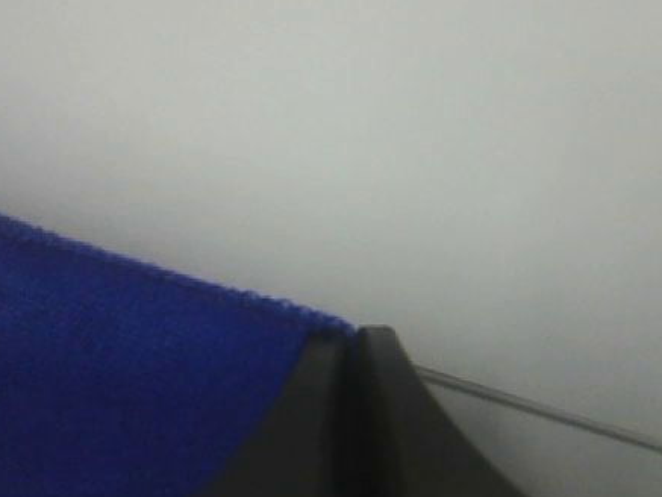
The camera's distance to point column 99, row 91 is greater than its distance to point column 324, row 259 by 38 millimeters.
With point column 494, row 443 set to zero depth, point column 297, row 121 sits at 47 millimeters.
Point column 529, row 303 sits 220 millimeters from the camera.
